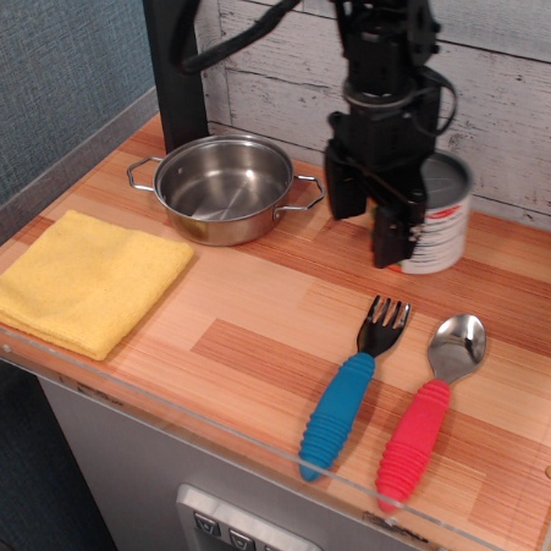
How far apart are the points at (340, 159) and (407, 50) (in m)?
0.096
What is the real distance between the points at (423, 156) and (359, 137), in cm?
4.0
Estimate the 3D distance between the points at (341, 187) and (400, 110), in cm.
8.6
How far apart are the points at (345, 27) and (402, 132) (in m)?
0.066
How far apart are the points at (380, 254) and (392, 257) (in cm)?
1.2
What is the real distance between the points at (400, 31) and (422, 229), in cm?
10.9
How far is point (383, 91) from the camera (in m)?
0.398
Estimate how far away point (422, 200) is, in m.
0.409
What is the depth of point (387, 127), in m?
0.414
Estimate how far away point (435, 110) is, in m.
0.422
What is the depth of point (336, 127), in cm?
46.2
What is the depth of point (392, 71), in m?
0.388
